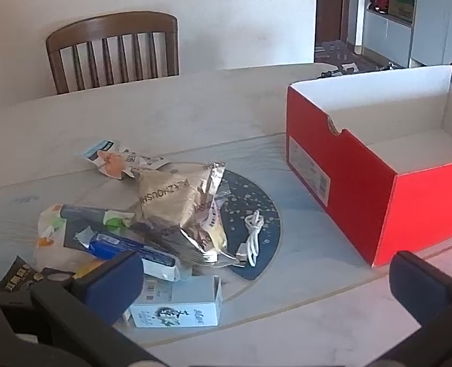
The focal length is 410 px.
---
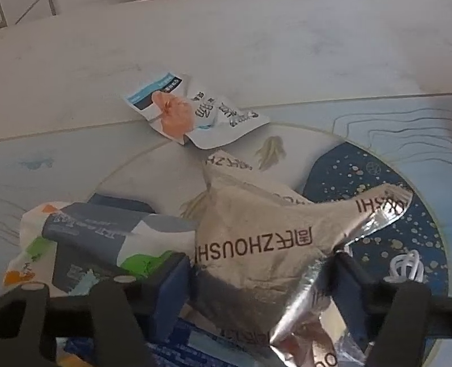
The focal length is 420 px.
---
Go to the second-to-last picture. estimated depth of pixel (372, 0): 2.86 m
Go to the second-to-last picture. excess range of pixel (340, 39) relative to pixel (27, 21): 2.09 m
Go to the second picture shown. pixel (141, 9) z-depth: 0.55 m
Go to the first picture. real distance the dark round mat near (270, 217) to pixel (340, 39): 3.25 m
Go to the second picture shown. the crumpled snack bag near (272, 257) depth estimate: 0.13 m
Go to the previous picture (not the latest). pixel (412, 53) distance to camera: 2.55 m
